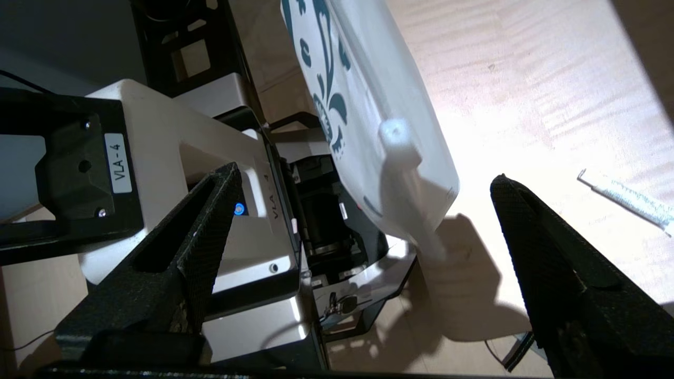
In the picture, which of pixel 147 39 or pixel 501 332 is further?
pixel 147 39

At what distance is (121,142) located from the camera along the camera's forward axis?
0.218 meters

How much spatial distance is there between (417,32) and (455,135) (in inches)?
4.04

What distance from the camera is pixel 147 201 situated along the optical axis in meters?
0.221

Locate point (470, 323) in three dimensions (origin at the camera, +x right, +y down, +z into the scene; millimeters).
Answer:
(108, 110, 277)

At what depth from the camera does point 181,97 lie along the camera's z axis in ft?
1.588

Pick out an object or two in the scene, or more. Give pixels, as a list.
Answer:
- white zip slider (399, 145)

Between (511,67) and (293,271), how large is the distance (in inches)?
12.85

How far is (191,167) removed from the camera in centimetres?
32.3

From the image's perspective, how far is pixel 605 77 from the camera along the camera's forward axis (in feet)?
0.872

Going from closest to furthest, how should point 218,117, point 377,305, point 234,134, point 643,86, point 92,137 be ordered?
point 92,137 → point 643,86 → point 234,134 → point 218,117 → point 377,305

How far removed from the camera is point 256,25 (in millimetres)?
1248

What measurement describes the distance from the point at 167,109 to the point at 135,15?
350 mm

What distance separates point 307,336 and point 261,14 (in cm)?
119.7

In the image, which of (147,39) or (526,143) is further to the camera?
(147,39)

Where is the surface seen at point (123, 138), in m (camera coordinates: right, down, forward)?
(-0.140, -0.033, 0.221)

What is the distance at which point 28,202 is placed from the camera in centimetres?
143.2

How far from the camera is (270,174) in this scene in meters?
0.457
